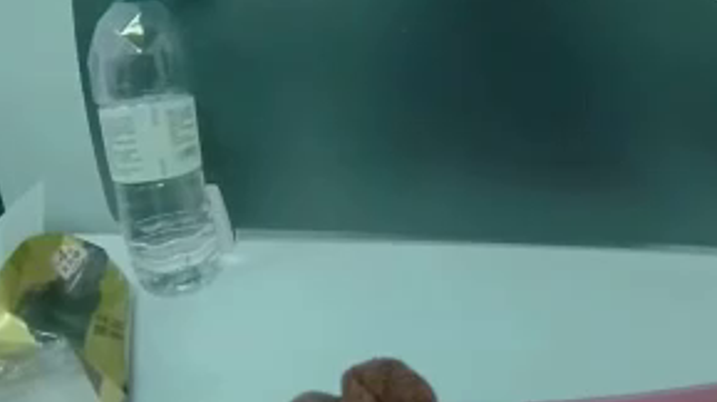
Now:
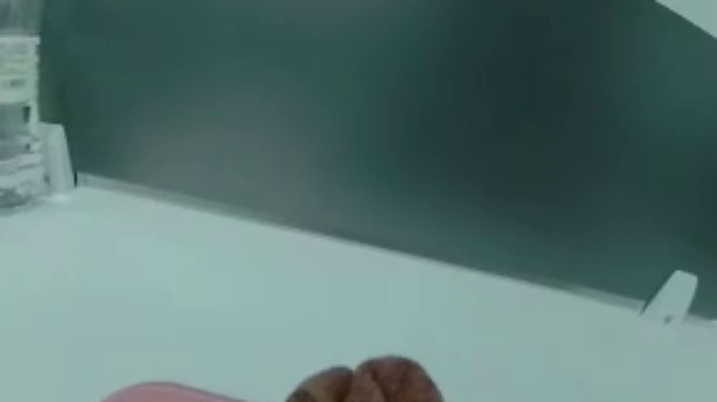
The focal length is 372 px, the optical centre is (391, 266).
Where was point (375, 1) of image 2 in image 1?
[536, 35]
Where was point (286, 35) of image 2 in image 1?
[459, 72]
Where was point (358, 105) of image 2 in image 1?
[525, 128]
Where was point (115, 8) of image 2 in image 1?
[265, 54]
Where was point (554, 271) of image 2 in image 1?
[668, 238]
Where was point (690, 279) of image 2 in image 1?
out of view
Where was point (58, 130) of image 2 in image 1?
[215, 189]
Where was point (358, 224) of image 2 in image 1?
[522, 229]
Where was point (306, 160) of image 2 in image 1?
[480, 181]
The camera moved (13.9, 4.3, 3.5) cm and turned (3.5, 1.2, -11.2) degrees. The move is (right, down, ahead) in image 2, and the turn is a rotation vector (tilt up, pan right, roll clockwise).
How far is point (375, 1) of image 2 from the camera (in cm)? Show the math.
Match in image 1: (536, 35)
Lens distortion: too large to triangulate
Depth by eye: about 21.4 cm
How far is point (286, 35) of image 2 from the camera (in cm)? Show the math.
Match in image 1: (459, 72)
Lens distortion: too large to triangulate
Depth by eye: about 22.4 cm
